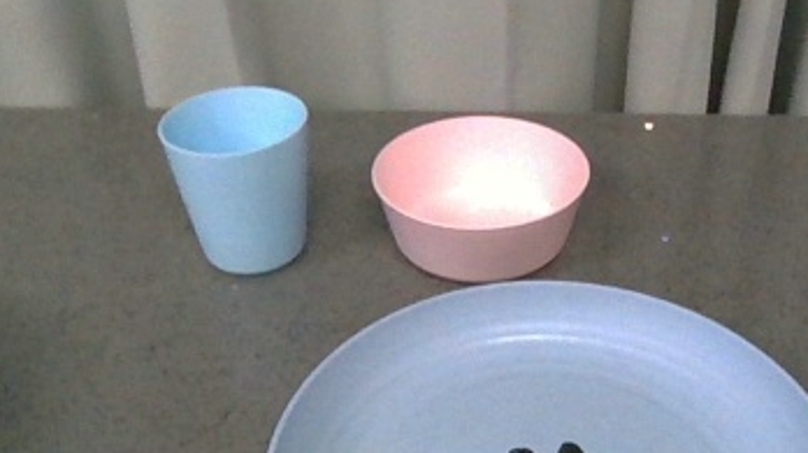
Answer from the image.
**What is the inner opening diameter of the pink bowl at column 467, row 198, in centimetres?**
11.2 cm

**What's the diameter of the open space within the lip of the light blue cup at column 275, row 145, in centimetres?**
7.1 cm

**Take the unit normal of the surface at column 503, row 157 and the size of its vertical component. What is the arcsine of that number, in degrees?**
24°

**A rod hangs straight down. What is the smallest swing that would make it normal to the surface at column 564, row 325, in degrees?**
47°

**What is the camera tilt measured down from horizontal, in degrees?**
33°

